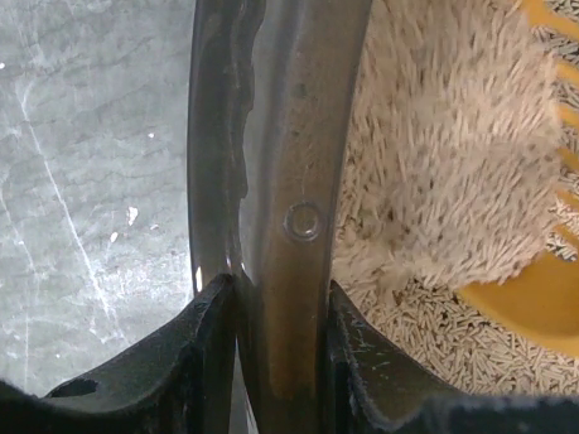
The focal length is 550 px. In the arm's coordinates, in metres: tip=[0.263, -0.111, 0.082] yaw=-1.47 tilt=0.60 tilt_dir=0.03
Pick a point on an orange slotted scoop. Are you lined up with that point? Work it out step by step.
Orange slotted scoop: at (578, 304)
Going straight down, the gripper lands at: (281, 286)
Gap right in the picture ≈ 0.123 m
Gap up in the picture ≈ -0.037 m
Picture right, in the arm's axes = (cos(yaw), sin(yaw)) = (cos(-1.47), sin(-1.47)) = (0.101, -0.995)
Picture up, in the arm's axes = (-sin(yaw), cos(yaw)) = (0.995, 0.101)
Move = gap right · picture right + gap up · picture up = 0.123 · (0.101, -0.995) + (-0.037) · (0.995, 0.101) = (-0.024, -0.126) m
New position = tip + move = (0.263, -0.111) + (-0.024, -0.126) = (0.239, -0.237) m
Length of the move = √((-0.024)² + (-0.126)²) = 0.128 m
Lined up (within 0.02 m)? 0.128 ≥ 0.02, so no
